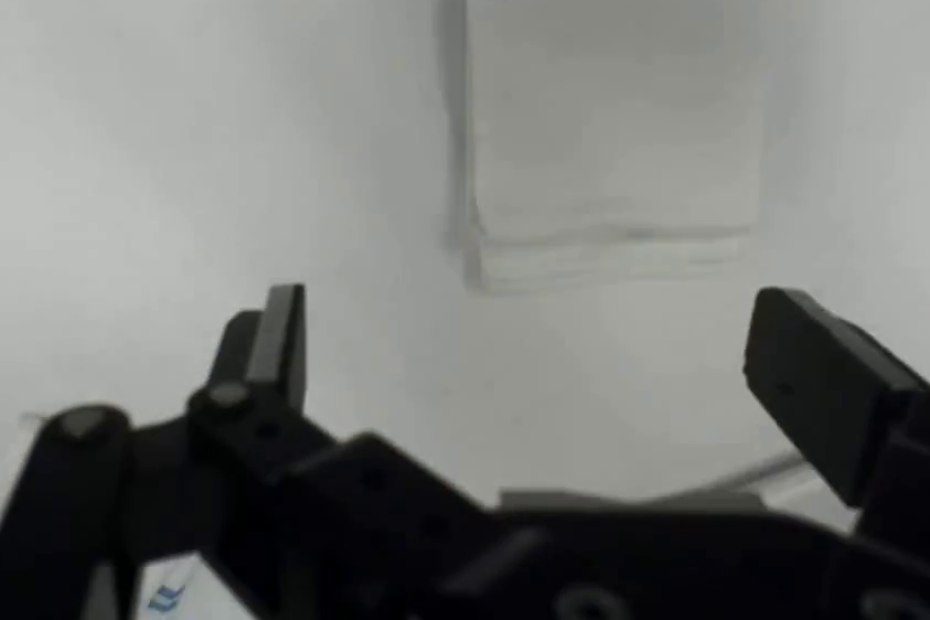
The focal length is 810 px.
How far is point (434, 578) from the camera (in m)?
0.078
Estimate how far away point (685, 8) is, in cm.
40.5
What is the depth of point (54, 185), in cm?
46.2
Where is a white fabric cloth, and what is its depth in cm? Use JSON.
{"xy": [618, 31], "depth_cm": 41.1}
